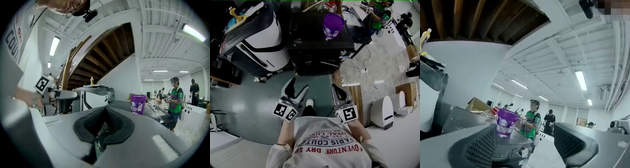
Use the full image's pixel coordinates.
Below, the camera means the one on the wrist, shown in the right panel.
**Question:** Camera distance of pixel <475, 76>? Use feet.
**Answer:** 5.0 feet

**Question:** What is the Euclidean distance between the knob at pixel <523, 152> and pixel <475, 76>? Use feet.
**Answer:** 5.3 feet

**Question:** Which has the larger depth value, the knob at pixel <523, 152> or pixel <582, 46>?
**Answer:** pixel <582, 46>

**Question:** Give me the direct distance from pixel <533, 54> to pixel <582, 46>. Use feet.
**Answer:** 4.4 feet

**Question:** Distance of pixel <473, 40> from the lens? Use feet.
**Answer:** 4.6 feet

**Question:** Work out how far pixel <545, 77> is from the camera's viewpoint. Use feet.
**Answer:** 11.1 feet

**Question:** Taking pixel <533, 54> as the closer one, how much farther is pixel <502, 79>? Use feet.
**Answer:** 7.9 feet

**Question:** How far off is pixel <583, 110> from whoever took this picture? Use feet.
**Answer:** 14.5 feet

